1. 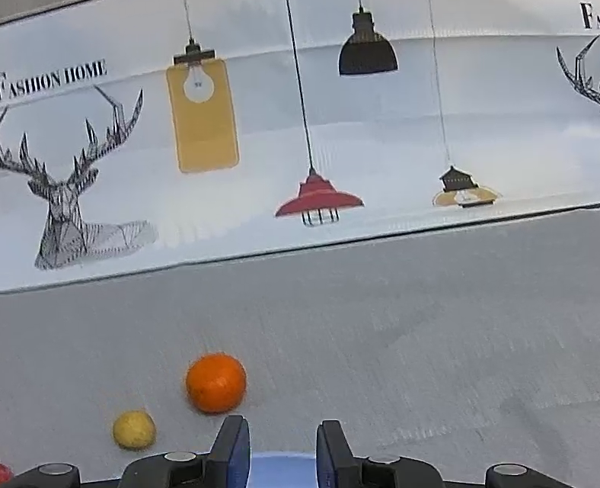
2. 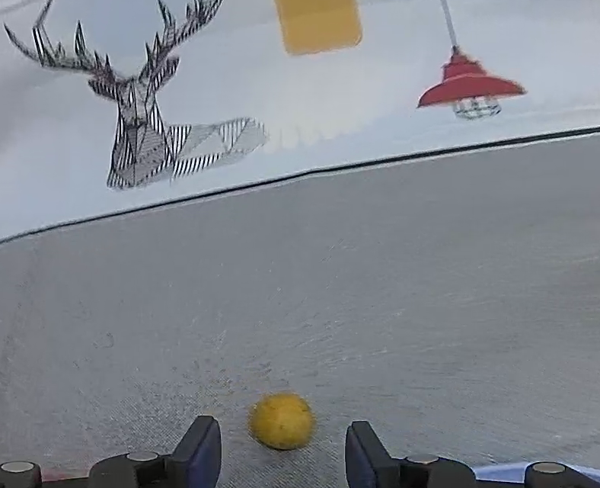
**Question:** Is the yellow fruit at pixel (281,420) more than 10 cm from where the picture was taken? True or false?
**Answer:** True

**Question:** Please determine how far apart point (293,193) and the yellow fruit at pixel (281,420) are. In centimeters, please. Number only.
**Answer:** 16.7

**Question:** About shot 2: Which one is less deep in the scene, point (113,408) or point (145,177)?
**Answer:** point (113,408)

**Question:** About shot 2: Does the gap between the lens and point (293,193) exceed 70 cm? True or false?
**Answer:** False

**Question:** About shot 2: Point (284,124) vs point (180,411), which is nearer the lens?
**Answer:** point (180,411)

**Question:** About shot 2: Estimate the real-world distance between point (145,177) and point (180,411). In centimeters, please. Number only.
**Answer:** 20.1

